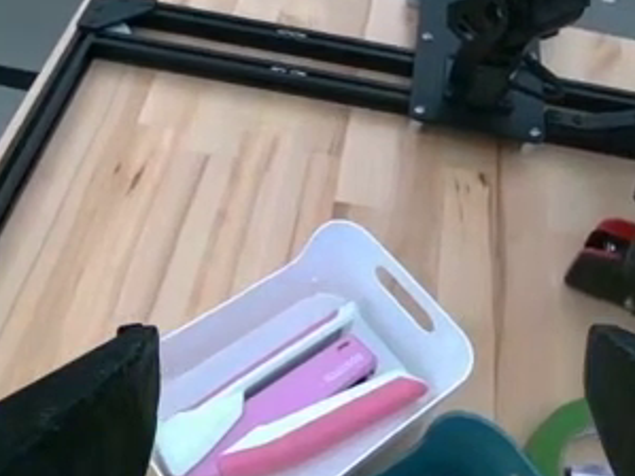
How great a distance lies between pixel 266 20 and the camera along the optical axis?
0.71m

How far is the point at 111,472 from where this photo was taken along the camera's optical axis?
8.5cm

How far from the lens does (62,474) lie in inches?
2.85

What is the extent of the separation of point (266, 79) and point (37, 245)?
260 mm

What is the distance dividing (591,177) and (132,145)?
41.7 centimetres

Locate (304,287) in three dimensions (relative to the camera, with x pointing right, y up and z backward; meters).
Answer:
(-0.009, -0.036, -0.494)

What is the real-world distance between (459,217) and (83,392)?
533mm

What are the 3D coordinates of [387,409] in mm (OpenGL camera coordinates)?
(46, -112, -450)

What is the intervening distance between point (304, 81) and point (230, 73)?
0.233 ft

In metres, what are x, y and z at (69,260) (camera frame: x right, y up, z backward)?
(-0.190, -0.017, -0.524)

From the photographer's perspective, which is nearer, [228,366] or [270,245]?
[228,366]

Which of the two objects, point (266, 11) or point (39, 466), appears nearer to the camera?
point (39, 466)

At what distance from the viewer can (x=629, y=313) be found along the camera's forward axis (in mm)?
550

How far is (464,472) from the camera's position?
417 millimetres

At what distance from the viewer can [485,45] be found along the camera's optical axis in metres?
0.57

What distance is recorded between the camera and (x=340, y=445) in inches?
17.40

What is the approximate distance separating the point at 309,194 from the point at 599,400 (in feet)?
1.61

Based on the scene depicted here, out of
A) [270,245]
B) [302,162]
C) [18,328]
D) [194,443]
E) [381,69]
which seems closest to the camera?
[194,443]

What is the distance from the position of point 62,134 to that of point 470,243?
36.2 cm

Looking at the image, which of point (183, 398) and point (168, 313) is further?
point (168, 313)

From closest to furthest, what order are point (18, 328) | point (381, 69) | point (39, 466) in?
point (39, 466) < point (18, 328) < point (381, 69)

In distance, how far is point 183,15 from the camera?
68.0cm

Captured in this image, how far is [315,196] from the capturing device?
1.921ft
